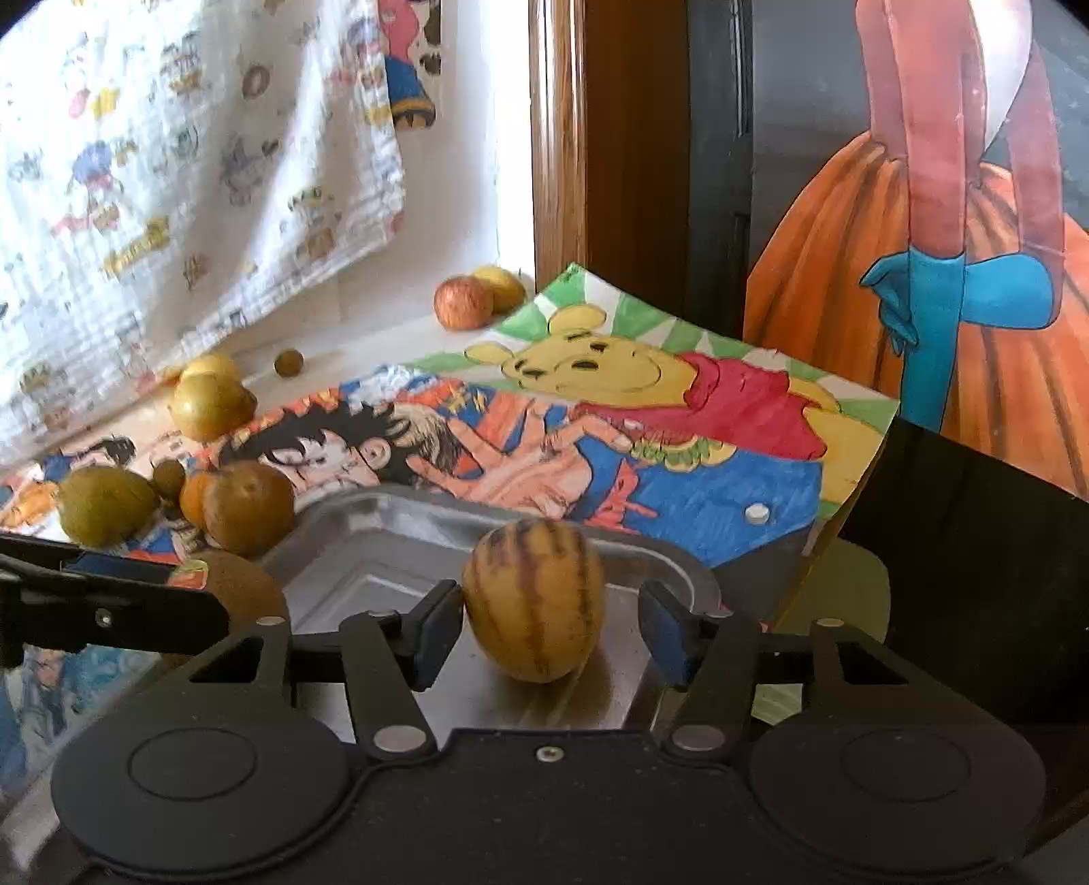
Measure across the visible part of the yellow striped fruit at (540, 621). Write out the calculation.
True span ≈ 4.3 cm
Endpoints: (519, 521), (553, 681)
Apparent span = √((553 - 519)² + (681 - 521)²) = 164 px
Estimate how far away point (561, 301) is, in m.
0.522
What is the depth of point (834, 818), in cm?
3.8
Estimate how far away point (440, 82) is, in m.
0.443
